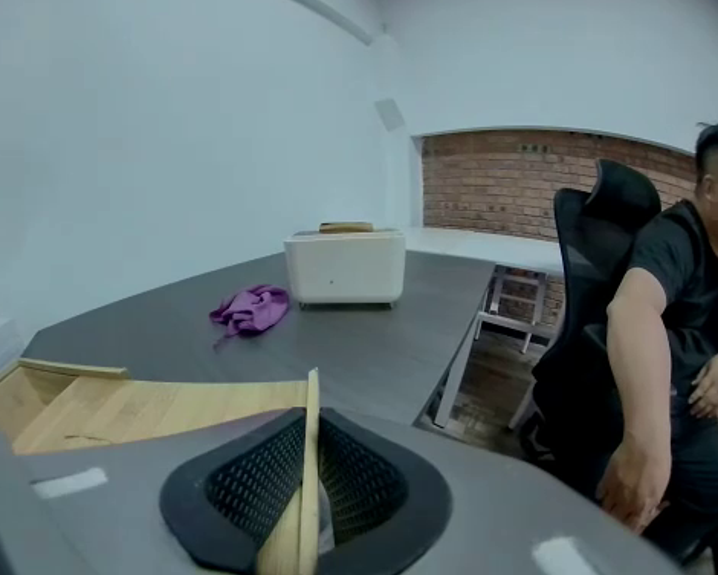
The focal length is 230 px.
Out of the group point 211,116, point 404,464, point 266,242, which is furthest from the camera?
point 266,242

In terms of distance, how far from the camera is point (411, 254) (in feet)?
2.716

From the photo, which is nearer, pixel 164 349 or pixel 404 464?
pixel 404 464

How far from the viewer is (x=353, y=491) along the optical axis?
71 millimetres

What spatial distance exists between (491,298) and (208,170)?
1160 millimetres

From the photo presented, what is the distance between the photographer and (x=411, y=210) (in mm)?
1680

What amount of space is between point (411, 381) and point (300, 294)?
241 millimetres

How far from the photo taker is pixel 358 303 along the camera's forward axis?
43.7cm

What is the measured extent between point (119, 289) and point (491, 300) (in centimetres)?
131.3

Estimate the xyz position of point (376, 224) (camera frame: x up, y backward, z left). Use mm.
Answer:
(436, -1588, -126)

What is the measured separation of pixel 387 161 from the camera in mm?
1591

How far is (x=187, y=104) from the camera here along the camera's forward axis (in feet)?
1.745

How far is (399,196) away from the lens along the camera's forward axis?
5.392 feet

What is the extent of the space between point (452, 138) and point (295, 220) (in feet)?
4.304

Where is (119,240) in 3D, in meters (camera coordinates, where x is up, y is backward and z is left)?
(0.155, -0.457, 0.687)

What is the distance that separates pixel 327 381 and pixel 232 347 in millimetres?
159

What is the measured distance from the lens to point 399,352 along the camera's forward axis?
294mm

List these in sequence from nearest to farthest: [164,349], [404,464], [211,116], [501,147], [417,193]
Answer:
[404,464] < [164,349] < [211,116] < [501,147] < [417,193]

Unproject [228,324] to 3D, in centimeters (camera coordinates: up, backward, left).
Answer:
(-6.4, -35.7, 22.7)

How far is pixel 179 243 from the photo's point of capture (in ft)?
2.018

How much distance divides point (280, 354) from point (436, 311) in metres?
0.274

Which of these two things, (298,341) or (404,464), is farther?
(298,341)

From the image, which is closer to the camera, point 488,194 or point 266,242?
point 266,242
